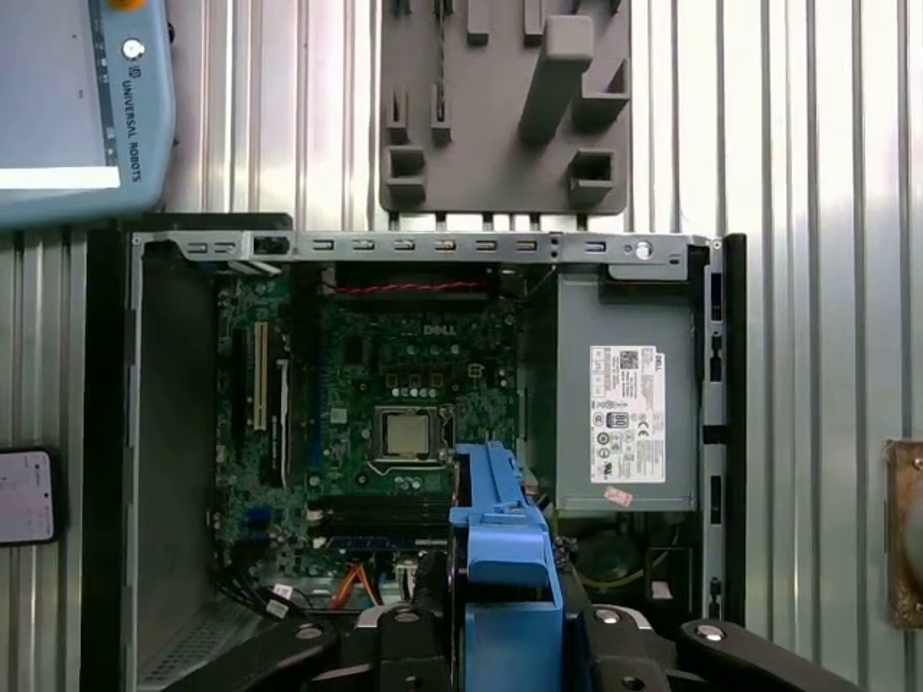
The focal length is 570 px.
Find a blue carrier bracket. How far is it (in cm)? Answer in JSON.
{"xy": [514, 635], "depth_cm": 12.4}
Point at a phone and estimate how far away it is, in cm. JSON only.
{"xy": [31, 503], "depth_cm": 46.2}
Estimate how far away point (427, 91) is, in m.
0.47
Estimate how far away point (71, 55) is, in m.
0.45
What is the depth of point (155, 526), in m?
0.34
